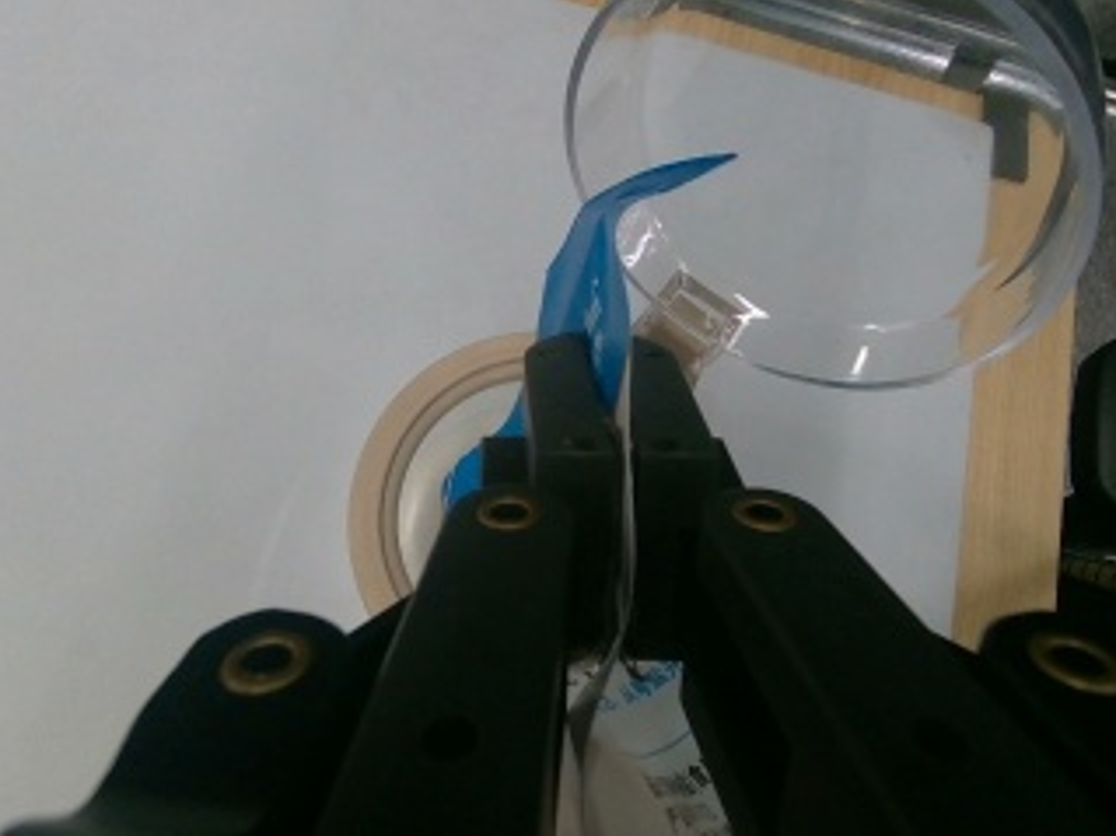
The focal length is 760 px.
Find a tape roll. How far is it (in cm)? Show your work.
Pixel: (453, 407)
Edge pixels: (356, 575), (480, 344)
Size in the image = sqrt((480 - 356)^2 + (575 - 344)^2) = 262 px
Physical size: about 5.3 cm
Distance = focal length * physical size / size in the image = 760 * 5.3 / 262 = 15.4 cm
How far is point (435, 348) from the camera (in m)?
0.257
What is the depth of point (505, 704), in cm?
5.5
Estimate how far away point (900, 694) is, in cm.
5.6
